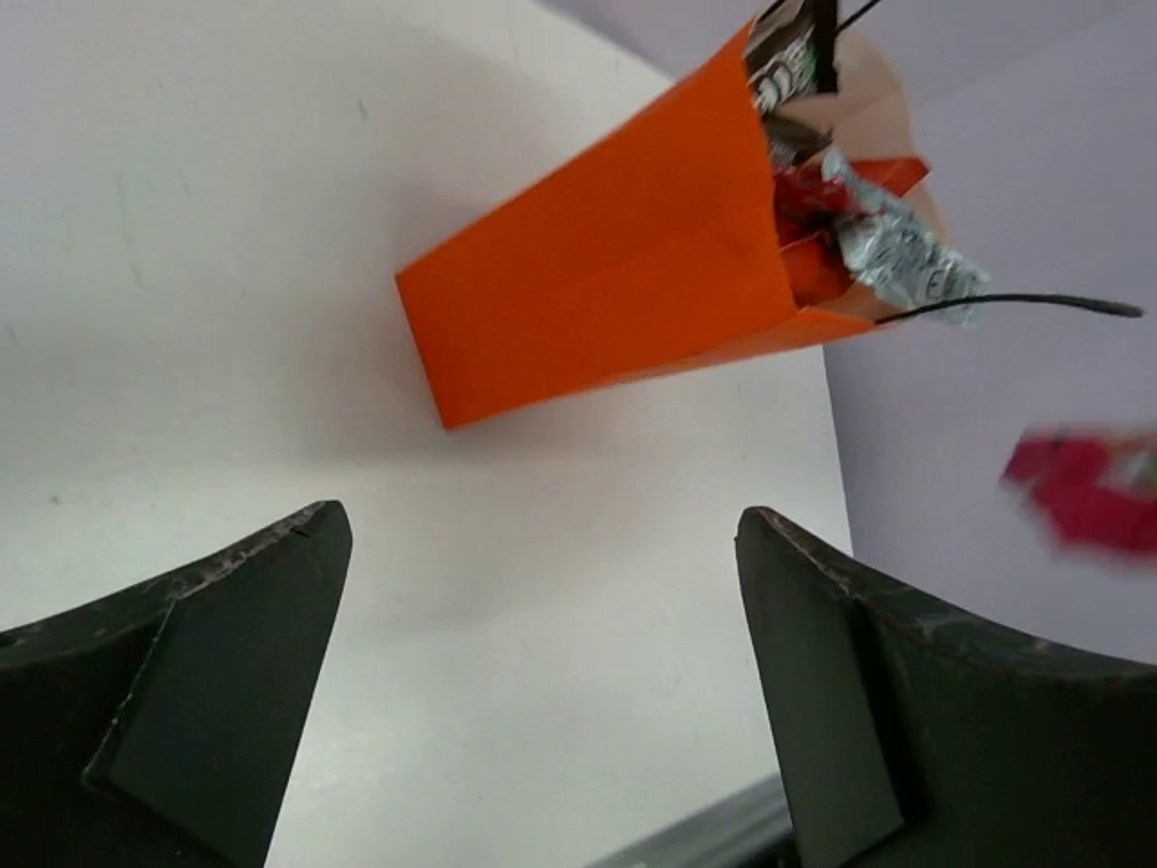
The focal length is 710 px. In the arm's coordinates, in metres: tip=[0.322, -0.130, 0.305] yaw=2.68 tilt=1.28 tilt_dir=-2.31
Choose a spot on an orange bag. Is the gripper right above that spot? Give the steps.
Orange bag: pixel (637, 266)
Spot straight below the gripper: (164, 593)
Gap right in the picture: about 0.130 m
Gap up in the picture: about 0.149 m
Picture right, in the arm's axes = (cos(yaw), sin(yaw)) = (cos(2.68), sin(2.68)) = (-0.895, 0.445)
Picture up, in the arm's axes = (-sin(yaw), cos(yaw)) = (-0.445, -0.895)
Move = gap right * picture right + gap up * picture up = 0.130 * (-0.895, 0.445) + 0.149 * (-0.445, -0.895) = (-0.183, -0.076) m
Target = tip + move = (0.322, -0.130) + (-0.183, -0.076) = (0.139, -0.206) m
Length of the move = sqrt((-0.183)^2 + (-0.076)^2) = 0.198 m
Lined up (within 0.02 m)? 0.198 >= 0.02, so no
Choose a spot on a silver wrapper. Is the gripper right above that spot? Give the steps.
Silver wrapper: pixel (893, 252)
Spot straight below the gripper: (164, 593)
Gap right in the picture: about 0.237 m
Gap up in the picture: about 0.167 m
Picture right, in the arm's axes = (cos(yaw), sin(yaw)) = (cos(2.68), sin(2.68)) = (-0.895, 0.445)
Picture up, in the arm's axes = (-sin(yaw), cos(yaw)) = (-0.445, -0.895)
Move = gap right * picture right + gap up * picture up = 0.237 * (-0.895, 0.445) + 0.167 * (-0.445, -0.895) = (-0.286, -0.044) m
Target = tip + move = (0.322, -0.130) + (-0.286, -0.044) = (0.036, -0.174) m
Length of the move = sqrt((-0.286)^2 + (-0.044)^2) = 0.289 m
Lined up (within 0.02 m)? 0.289 >= 0.02, so no
